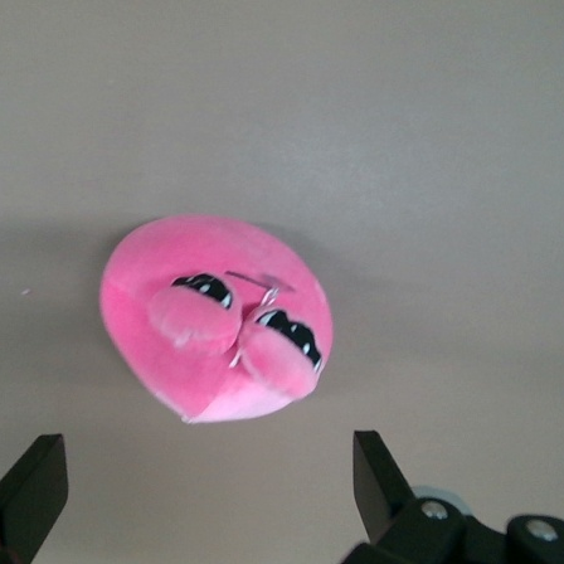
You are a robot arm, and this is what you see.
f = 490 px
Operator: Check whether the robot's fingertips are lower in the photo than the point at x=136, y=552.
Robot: No.
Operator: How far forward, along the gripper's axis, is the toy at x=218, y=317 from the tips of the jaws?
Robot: About 0.118 m.
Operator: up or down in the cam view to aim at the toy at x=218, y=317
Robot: Up.
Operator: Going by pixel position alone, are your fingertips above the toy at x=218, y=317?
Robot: No.
